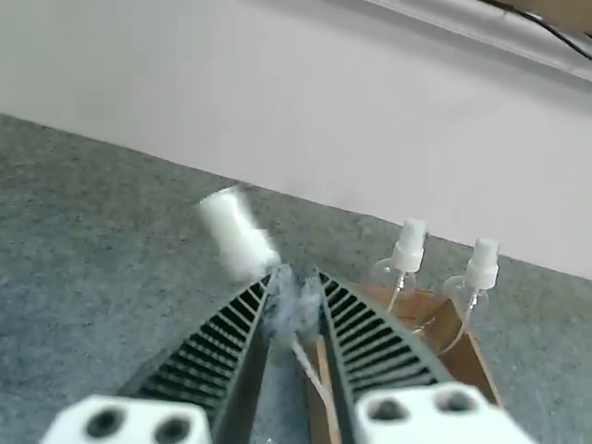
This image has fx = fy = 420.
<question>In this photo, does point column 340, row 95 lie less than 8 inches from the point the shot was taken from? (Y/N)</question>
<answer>N</answer>
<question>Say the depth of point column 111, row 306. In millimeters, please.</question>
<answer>347 millimeters</answer>
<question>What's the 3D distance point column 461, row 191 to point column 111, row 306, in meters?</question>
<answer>0.403 meters</answer>
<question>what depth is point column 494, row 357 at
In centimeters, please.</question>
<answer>42.4 centimeters</answer>
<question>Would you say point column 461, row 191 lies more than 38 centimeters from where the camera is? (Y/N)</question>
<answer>Y</answer>
